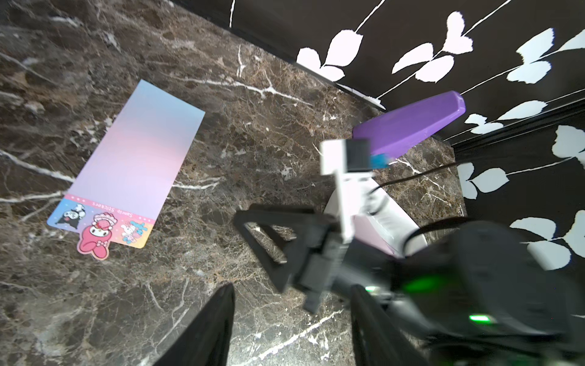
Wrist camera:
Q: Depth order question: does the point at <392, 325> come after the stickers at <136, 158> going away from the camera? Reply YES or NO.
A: NO
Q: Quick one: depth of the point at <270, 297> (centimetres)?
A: 31.8 cm
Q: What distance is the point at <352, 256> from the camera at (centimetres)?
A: 17.6 cm
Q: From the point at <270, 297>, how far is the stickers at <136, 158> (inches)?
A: 10.6 in
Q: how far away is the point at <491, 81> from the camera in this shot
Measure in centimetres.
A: 53.2 cm
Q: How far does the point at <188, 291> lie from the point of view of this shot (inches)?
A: 10.6 in
